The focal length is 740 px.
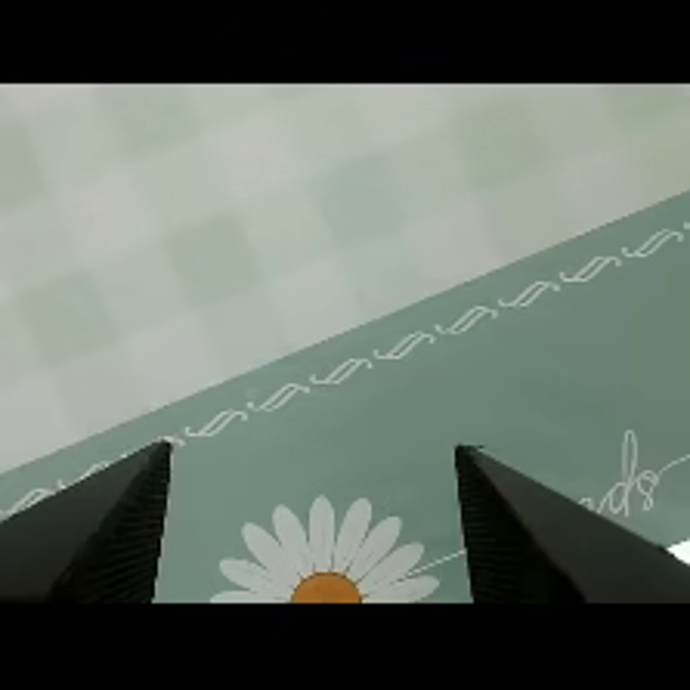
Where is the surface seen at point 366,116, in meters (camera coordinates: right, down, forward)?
(0.011, -0.114, 0.371)

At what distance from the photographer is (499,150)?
0.380 metres

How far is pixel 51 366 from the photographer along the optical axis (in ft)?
1.213

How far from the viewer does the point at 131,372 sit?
1.227 ft

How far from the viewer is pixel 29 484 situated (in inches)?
14.76

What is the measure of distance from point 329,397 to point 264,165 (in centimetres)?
12.2

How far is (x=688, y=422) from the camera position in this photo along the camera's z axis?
402mm

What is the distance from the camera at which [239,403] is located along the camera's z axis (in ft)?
1.249

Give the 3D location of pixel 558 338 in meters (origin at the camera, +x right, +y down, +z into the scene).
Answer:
(0.112, -0.003, 0.393)

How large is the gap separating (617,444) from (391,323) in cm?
13.7

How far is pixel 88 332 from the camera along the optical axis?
36.9 cm

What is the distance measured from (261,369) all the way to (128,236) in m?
0.094

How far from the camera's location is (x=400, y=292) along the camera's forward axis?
0.383 meters

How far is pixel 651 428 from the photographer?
1.311 ft

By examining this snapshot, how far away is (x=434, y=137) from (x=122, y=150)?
0.507 ft

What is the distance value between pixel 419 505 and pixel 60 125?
264mm

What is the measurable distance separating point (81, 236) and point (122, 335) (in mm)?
52

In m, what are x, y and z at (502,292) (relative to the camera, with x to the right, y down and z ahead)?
(0.082, -0.027, 0.388)
